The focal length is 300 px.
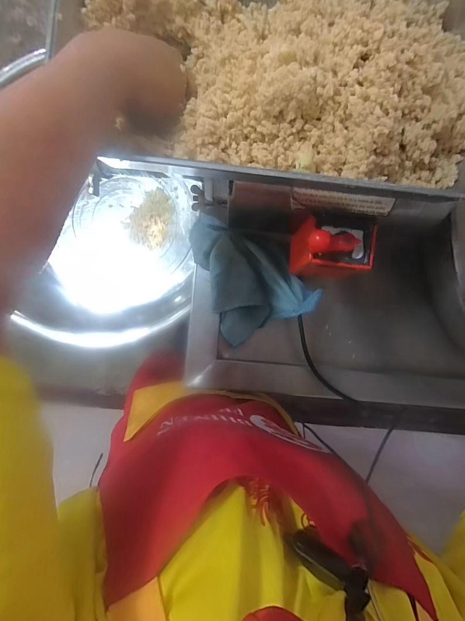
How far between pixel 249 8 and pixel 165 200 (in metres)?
0.594

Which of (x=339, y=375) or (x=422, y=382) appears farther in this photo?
(x=339, y=375)

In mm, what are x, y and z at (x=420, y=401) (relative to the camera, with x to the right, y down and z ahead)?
(371, 179, 590)

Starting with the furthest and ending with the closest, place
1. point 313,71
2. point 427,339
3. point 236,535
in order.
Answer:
1. point 427,339
2. point 313,71
3. point 236,535

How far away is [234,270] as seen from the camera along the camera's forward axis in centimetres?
47.1

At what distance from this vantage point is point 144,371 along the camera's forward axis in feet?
2.429

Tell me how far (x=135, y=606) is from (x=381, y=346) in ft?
2.114

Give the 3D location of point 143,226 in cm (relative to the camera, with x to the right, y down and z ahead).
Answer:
(-24.0, -22.6, 80.5)

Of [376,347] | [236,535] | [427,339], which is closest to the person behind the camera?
[236,535]

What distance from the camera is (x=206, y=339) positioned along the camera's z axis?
1.656 ft

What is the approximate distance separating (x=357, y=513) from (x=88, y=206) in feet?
2.975

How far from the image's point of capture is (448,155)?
0.973 ft

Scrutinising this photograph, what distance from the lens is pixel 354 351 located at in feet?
2.351

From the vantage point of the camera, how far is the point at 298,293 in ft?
1.524

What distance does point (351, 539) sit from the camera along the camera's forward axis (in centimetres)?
20.6

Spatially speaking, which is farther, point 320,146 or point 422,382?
point 422,382

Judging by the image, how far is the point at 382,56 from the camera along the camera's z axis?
9.15 inches

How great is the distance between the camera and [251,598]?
155 mm

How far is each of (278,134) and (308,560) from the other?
0.317 metres

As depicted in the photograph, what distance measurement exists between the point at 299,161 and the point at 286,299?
0.813 feet

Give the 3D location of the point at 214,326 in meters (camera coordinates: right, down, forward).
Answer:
(-0.030, 0.026, 0.503)

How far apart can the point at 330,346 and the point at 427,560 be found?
0.548 meters

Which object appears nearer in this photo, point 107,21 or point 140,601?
point 140,601
